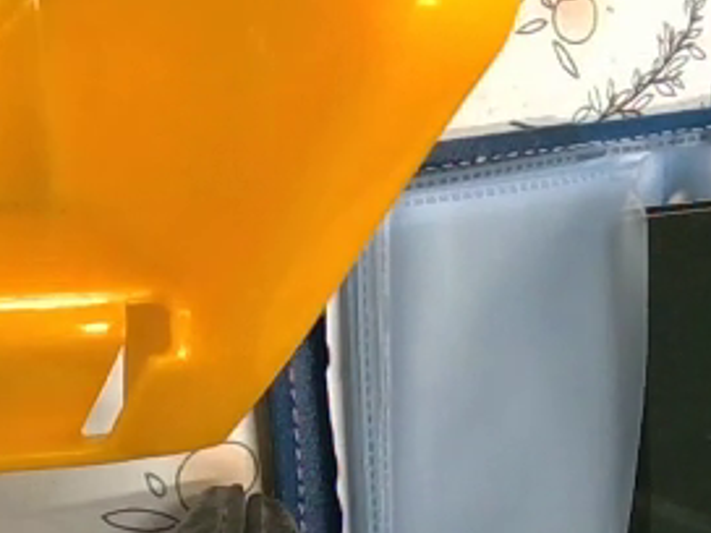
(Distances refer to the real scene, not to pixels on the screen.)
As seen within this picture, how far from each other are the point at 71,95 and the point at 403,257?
0.175 feet

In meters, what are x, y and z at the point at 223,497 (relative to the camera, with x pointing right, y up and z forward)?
(-0.018, -0.031, 0.135)

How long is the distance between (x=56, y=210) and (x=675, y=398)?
0.106m

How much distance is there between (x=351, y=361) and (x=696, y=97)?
0.262 ft

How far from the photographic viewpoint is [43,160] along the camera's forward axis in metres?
0.126

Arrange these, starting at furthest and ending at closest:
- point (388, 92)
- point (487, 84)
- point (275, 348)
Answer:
1. point (487, 84)
2. point (275, 348)
3. point (388, 92)

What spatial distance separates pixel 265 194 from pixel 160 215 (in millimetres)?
21

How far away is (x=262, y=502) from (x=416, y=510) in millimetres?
33

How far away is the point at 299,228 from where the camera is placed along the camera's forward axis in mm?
78

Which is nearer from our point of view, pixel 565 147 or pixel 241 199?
pixel 241 199

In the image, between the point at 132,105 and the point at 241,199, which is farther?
the point at 132,105

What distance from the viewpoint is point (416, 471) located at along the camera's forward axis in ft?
0.511

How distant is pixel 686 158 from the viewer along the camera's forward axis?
17.5cm

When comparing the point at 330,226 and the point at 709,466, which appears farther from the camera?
the point at 709,466

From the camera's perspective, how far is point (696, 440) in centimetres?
17.4

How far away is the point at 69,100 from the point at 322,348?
5.0 cm

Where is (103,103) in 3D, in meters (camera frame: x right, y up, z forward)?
(-0.027, 0.018, 0.112)

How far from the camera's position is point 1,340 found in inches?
3.43

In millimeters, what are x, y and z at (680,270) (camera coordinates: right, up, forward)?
(52, -1, 170)

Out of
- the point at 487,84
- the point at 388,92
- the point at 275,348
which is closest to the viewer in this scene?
the point at 388,92

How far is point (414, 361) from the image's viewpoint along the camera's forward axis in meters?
0.153

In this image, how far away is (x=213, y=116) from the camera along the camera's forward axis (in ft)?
0.280

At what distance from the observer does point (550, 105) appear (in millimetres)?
169
